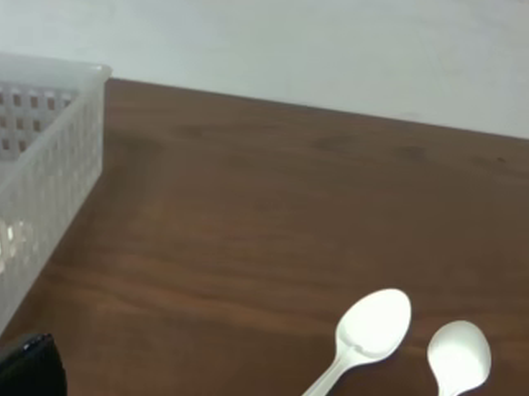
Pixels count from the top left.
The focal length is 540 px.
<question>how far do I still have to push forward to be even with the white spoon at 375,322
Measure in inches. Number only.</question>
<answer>7.3</answer>
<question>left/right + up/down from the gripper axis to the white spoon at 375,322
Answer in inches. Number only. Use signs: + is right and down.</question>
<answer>[1.7, 5.6]</answer>
